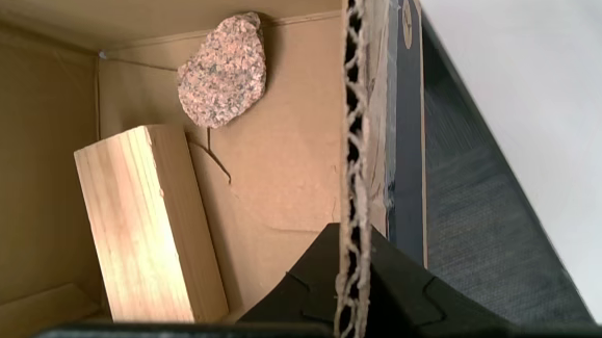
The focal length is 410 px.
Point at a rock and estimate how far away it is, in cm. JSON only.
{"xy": [224, 79], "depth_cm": 23.0}
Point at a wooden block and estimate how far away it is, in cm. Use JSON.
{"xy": [147, 217], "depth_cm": 22.8}
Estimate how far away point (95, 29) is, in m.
0.23
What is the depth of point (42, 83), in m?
0.24
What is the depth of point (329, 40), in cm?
21.8
